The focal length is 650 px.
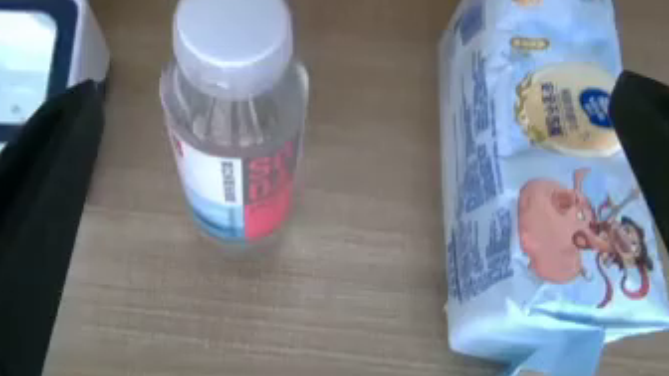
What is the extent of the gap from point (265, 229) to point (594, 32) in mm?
208

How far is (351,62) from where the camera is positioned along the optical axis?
441mm

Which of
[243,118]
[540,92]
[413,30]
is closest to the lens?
[243,118]

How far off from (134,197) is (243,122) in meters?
0.17

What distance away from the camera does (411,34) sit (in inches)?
18.01

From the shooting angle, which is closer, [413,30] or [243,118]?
[243,118]

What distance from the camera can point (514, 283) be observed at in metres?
0.29

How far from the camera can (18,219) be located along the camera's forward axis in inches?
3.32

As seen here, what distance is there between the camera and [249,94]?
0.739 ft

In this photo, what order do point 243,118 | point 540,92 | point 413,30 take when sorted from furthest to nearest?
point 413,30 > point 540,92 > point 243,118

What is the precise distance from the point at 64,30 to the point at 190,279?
0.16 metres

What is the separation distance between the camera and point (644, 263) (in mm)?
300

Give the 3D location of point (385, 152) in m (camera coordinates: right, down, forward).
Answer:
(0.032, -0.024, 0.419)

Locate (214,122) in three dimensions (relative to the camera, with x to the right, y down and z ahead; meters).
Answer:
(-0.045, -0.025, 0.237)

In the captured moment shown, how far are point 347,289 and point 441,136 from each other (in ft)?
0.39

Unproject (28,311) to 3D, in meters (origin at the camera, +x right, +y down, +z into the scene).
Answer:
(-0.041, 0.016, 0.086)

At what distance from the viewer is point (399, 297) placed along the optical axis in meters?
0.39

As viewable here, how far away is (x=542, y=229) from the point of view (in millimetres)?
300

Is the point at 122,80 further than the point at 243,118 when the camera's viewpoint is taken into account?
Yes

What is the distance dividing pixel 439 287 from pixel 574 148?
0.12 metres

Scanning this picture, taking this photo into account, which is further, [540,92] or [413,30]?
[413,30]

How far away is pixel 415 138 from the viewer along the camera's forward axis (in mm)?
426

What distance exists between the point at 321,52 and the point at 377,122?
0.06m
